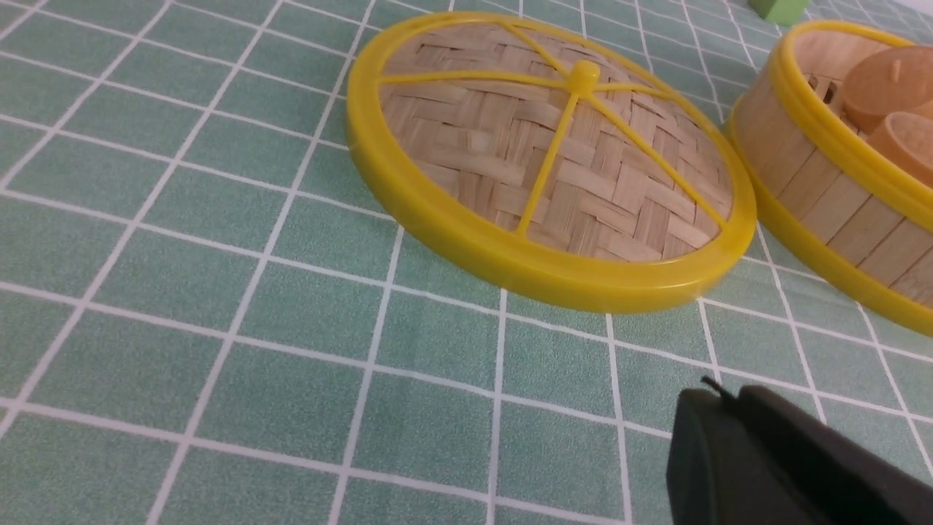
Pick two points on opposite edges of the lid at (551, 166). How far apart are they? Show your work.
Actual size ≈ 20.6 cm
Edges: (351, 74), (740, 254)
Size in pixels = √((740 - 351)² + (254 - 74)²) = 429 px
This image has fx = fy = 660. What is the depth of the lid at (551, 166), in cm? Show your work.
Depth = focal length · actual size / size in pixels = 660 · 20.6 / 429 = 31.7 cm
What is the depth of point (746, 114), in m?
0.39
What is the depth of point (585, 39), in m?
0.46
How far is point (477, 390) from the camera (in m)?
0.24
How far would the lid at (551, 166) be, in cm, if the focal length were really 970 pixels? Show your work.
Depth = focal length · actual size / size in pixels = 970 · 20.6 / 429 = 46.6 cm
